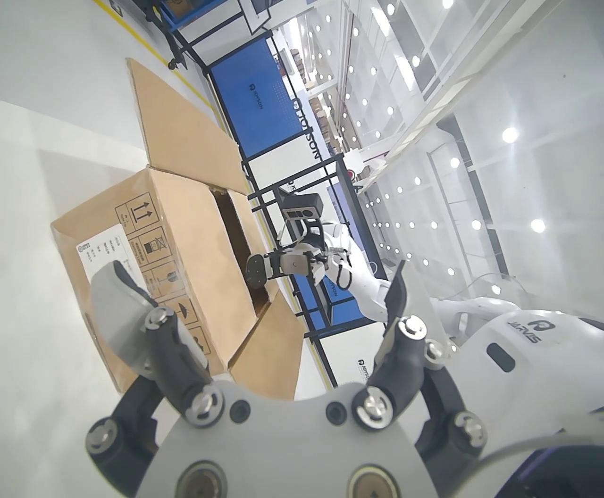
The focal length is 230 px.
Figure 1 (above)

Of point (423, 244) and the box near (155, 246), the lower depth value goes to the box near (155, 246).
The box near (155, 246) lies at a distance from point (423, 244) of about 7.49 meters.
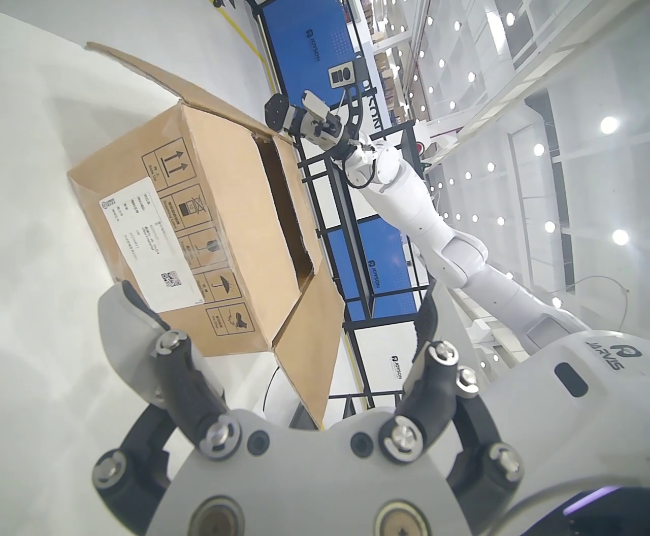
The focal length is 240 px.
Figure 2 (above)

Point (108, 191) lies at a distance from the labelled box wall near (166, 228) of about 0.07 meters.
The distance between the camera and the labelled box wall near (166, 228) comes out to 0.22 meters.
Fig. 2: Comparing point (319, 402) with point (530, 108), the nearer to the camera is point (319, 402).
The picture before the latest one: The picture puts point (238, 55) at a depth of 3.01 meters.
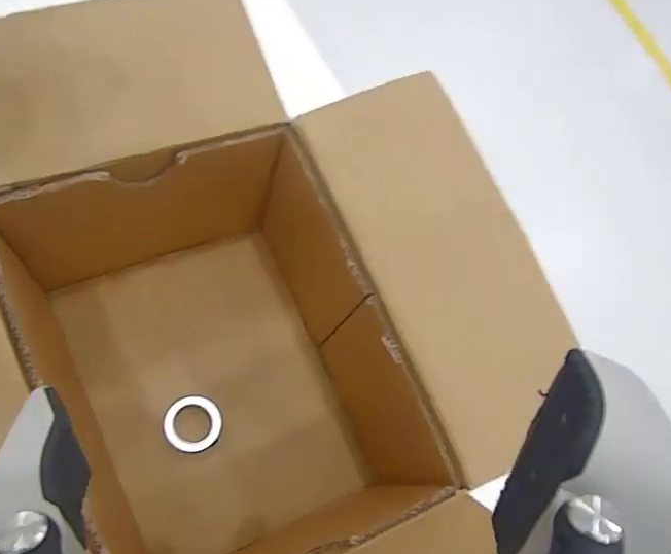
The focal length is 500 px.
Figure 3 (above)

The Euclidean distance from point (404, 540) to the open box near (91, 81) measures 0.38 meters.
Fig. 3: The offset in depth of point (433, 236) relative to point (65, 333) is -0.06 meters.
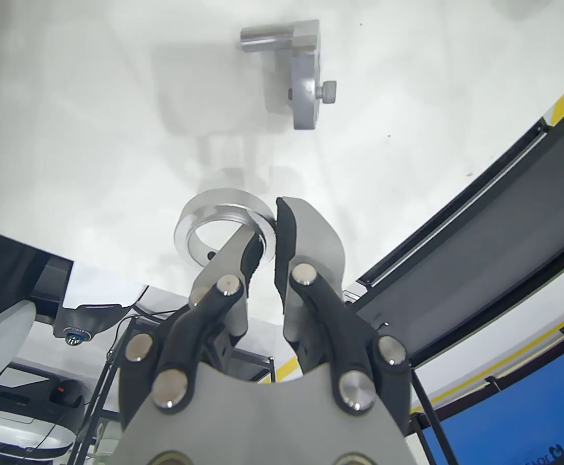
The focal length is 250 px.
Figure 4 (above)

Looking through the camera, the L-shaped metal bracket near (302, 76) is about 0.10 meters away.
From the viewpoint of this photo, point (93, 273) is 0.48 meters away.
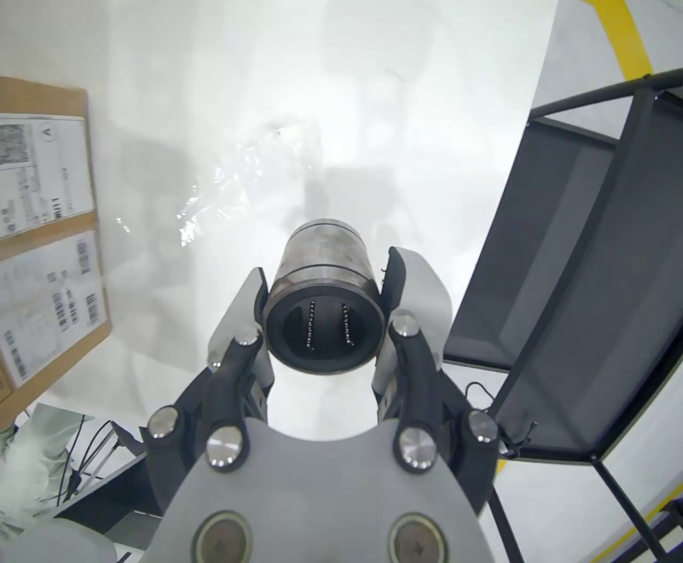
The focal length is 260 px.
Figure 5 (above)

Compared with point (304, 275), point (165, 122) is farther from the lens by 0.09 meters.
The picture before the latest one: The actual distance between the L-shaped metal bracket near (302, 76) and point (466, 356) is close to 2.14 meters.
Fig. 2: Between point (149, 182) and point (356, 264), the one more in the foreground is point (149, 182).
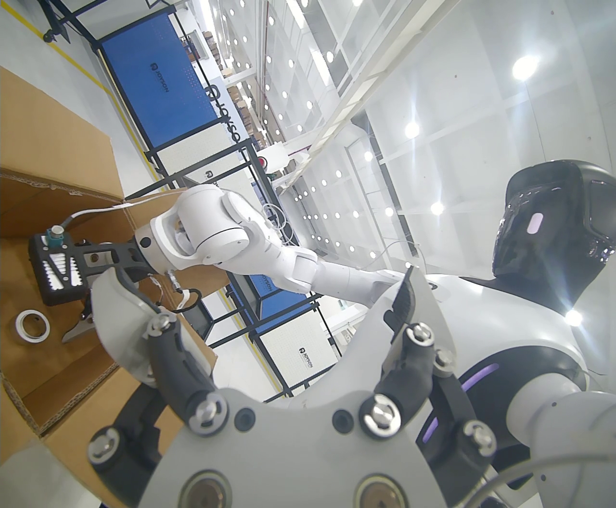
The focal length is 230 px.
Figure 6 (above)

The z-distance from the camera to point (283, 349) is 3.52 meters.
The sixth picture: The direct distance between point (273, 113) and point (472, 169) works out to 5.56 meters.
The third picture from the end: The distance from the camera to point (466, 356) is 1.62 meters.
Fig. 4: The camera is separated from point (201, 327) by 0.07 meters.
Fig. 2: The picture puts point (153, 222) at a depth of 0.22 meters.
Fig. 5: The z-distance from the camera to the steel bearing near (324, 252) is 0.11 meters.
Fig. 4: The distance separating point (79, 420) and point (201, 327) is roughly 1.98 meters.
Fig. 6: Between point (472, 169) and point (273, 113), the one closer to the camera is point (472, 169).
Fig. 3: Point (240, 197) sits 0.46 meters from the camera.
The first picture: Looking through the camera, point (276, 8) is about 2.50 meters away.
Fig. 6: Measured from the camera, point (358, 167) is 6.14 meters away.
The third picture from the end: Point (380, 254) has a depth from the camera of 0.20 meters.
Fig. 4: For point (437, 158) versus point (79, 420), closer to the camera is point (437, 158).
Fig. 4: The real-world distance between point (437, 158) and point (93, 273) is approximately 0.60 meters.
